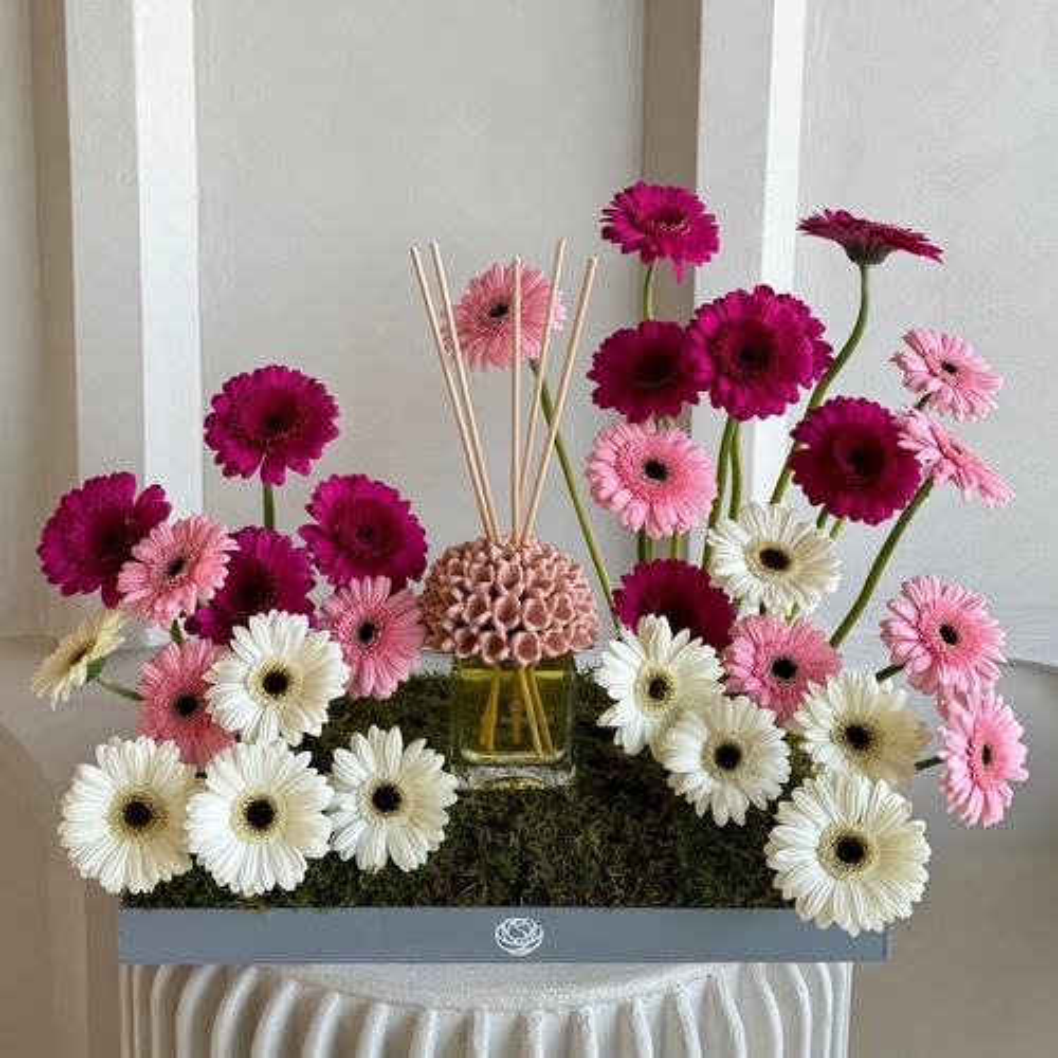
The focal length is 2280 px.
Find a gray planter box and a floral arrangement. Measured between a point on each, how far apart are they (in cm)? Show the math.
Gray planter box: at (487, 934), depth ≈ 140.8 cm
Floral arrangement: at (532, 599), depth ≈ 141.4 cm
Gap across the image ≈ 20.8 cm
Depth gap = 141.4 - 140.8 = 0.6 cm
Straight-line distance = sqrt(gap across the image^2 + depth gap^2) = sqrt(20.8^2 + 0.6^2) = 20.8 cm
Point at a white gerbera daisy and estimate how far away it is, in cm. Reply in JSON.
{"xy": [847, 853], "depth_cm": 138.1}
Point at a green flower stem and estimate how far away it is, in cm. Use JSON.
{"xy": [576, 500], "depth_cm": 157.8}
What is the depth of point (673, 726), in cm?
143.0
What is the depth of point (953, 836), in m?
1.859
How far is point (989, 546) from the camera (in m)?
1.908
